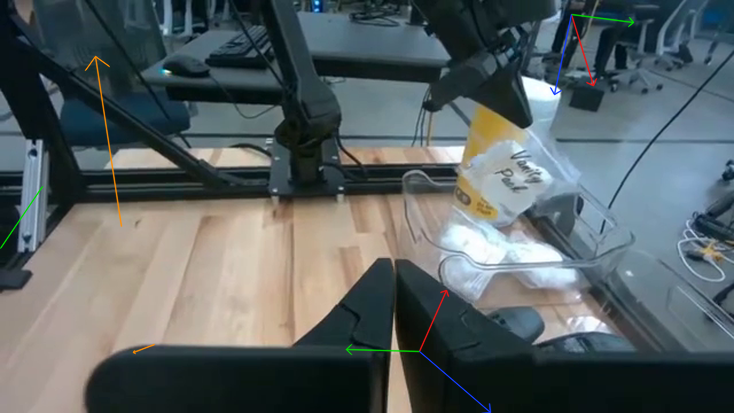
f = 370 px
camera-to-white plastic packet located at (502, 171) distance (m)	0.433
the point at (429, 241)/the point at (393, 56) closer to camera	point at (429, 241)
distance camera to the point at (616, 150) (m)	2.985
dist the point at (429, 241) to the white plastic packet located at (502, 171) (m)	0.127
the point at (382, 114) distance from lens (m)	3.176
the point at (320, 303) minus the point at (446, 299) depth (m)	0.369
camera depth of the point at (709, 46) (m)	4.519
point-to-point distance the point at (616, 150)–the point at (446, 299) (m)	3.578
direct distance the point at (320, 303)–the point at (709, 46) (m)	6.274
